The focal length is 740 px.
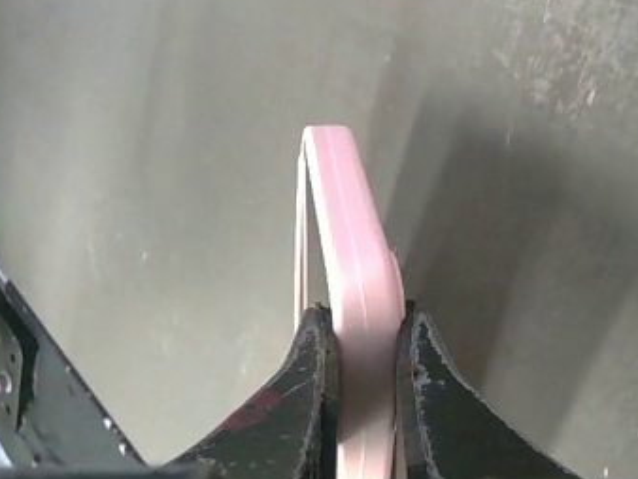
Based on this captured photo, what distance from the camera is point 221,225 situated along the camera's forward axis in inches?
11.13

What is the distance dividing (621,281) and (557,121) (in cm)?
4.1

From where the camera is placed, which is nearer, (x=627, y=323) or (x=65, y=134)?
(x=627, y=323)

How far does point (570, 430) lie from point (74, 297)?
284 millimetres

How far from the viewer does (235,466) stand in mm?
76

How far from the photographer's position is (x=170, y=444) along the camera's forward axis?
0.342 m

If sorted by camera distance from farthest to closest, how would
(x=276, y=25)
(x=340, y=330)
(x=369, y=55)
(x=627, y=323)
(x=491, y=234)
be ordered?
(x=276, y=25), (x=369, y=55), (x=491, y=234), (x=627, y=323), (x=340, y=330)

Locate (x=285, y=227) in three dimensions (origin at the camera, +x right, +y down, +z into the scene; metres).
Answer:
(-0.011, -0.004, 0.254)

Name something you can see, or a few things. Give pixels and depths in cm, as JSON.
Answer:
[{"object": "pink case", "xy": [355, 313], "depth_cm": 12.6}]

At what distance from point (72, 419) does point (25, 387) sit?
50 mm

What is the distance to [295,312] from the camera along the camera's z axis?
259 millimetres

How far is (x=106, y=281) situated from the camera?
36.3 centimetres

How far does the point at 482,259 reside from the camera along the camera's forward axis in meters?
0.195

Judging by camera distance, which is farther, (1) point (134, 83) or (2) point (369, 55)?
(1) point (134, 83)

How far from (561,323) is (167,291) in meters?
0.189

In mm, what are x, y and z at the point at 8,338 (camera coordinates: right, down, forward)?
(-177, 57, 444)

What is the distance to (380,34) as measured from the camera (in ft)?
0.684

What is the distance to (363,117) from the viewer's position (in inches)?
8.60
